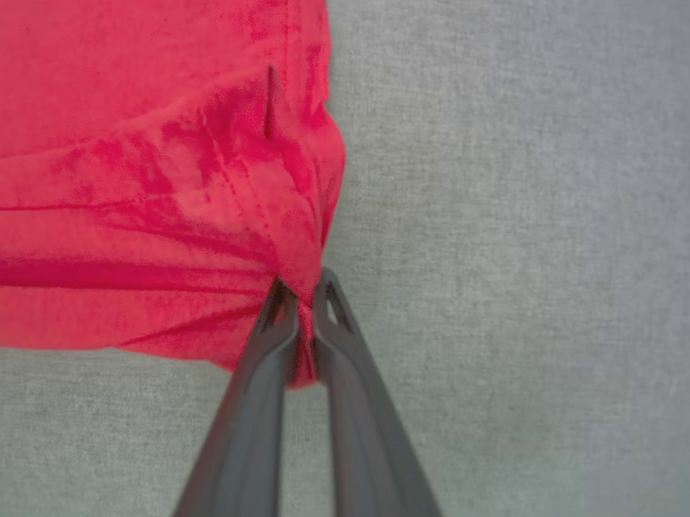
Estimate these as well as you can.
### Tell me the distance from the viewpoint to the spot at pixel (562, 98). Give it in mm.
153 millimeters

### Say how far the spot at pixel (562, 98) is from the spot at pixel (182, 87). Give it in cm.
14.7 centimeters

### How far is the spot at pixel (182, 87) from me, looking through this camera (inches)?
4.6 inches

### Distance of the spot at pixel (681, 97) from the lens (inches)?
6.6 inches

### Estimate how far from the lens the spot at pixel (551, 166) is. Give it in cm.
15.1 centimeters

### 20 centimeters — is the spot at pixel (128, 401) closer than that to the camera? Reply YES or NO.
YES

